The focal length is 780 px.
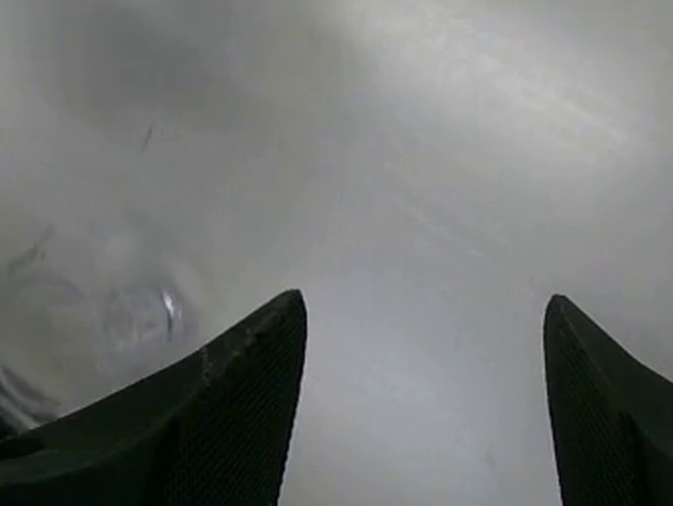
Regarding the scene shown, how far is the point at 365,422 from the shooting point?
384 millimetres

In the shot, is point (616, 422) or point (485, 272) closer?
point (616, 422)

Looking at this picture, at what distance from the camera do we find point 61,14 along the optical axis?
444 millimetres

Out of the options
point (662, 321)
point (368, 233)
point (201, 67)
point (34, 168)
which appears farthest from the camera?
point (34, 168)

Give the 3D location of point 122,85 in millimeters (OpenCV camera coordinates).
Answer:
(-113, -90, 430)

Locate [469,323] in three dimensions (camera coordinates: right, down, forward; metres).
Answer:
(0.062, 0.033, 0.357)

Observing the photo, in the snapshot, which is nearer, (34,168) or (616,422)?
(616,422)

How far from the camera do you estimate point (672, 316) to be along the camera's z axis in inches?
12.52

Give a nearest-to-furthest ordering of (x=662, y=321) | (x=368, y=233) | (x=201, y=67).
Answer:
(x=662, y=321), (x=368, y=233), (x=201, y=67)

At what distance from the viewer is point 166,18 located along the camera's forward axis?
1.363 ft

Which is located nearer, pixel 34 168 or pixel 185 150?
pixel 185 150

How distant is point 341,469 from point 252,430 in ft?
0.94

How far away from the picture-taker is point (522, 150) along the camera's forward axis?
0.34 metres

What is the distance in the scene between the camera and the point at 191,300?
0.42 m

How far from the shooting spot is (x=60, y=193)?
0.45 m

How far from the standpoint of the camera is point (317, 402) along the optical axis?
1.293 ft

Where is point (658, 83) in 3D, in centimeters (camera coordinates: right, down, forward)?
(13.8, -7.3, 31.3)

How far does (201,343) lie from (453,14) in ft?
0.69

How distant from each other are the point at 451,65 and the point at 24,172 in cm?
25.6

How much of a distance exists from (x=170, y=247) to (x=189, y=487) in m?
0.34

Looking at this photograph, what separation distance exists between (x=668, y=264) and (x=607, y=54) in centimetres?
9.6

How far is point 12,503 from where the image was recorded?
0.188 ft

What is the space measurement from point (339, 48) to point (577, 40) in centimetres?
11.5
